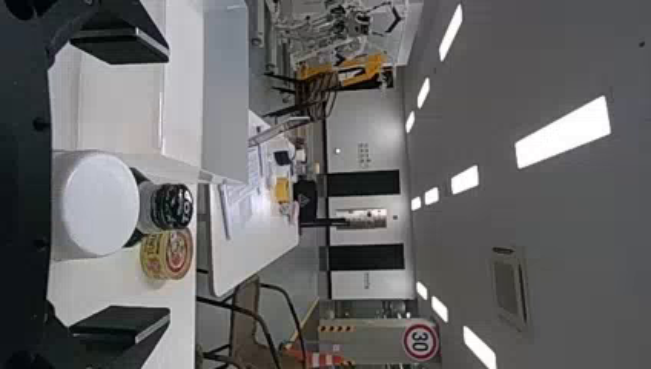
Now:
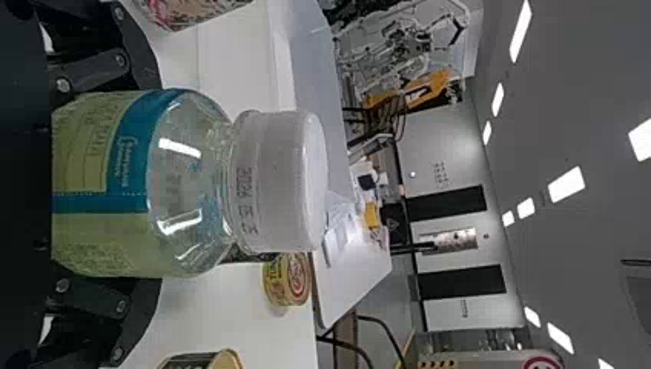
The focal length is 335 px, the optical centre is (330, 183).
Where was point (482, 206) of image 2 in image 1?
[396, 190]
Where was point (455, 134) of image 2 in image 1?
[382, 118]
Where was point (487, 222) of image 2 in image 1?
[398, 204]
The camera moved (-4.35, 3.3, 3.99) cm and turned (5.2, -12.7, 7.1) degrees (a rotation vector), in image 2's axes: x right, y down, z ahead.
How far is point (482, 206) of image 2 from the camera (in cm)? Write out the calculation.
In image 1: (396, 190)
Lens distortion: small
Without the rotation = (396, 190) rotated by (-5.2, 12.7, -7.1) degrees = (481, 208)
Shift in y = 208 − 206 = 2 px, too small to triangulate
Depth by eye ≈ 691.4 cm
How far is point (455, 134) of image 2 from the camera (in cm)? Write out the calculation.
In image 1: (382, 118)
Lens distortion: small
Without the rotation = (382, 118) rotated by (-5.2, 12.7, -7.1) degrees = (453, 135)
Shift in x = 453 − 455 = -2 px, too small to triangulate
Depth by eye ≈ 723.2 cm
